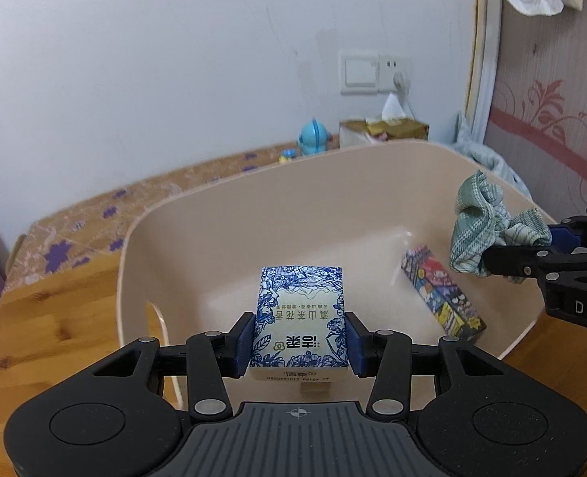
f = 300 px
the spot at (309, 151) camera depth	496 millimeters
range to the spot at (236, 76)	464 millimeters
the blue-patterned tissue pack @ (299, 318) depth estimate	140 millimeters
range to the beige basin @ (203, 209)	236 millimeters
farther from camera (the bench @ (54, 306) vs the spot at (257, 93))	The spot at (257, 93)
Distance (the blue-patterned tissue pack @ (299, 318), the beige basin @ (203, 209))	137 millimeters
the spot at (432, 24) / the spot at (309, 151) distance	436 millimeters
